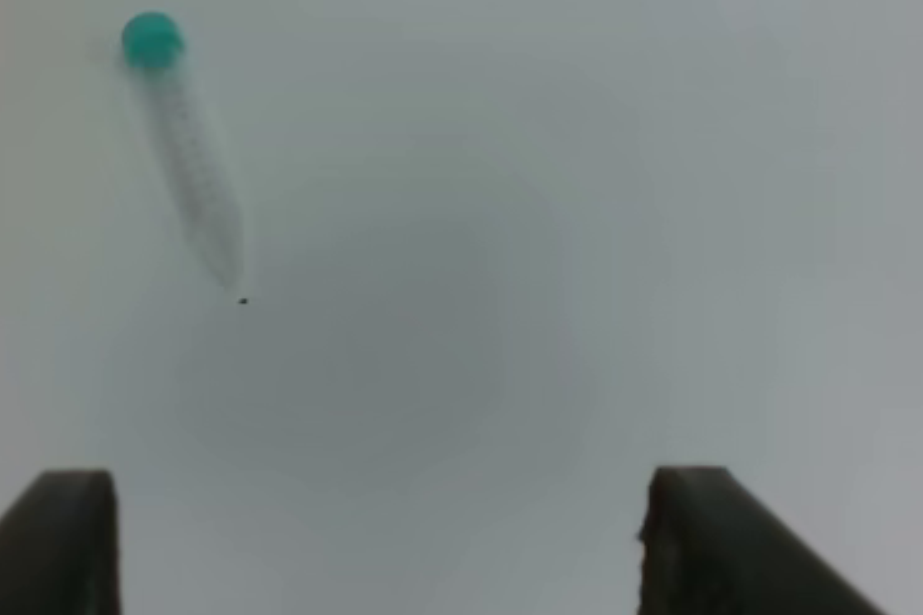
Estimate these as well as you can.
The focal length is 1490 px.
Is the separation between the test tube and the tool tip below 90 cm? yes
